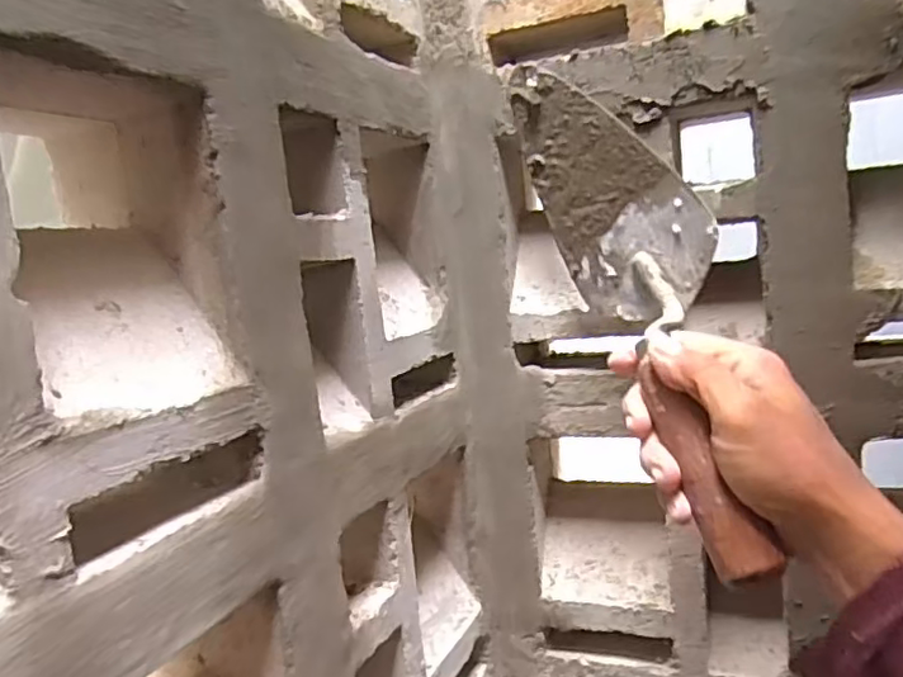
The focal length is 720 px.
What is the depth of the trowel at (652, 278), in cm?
40.2
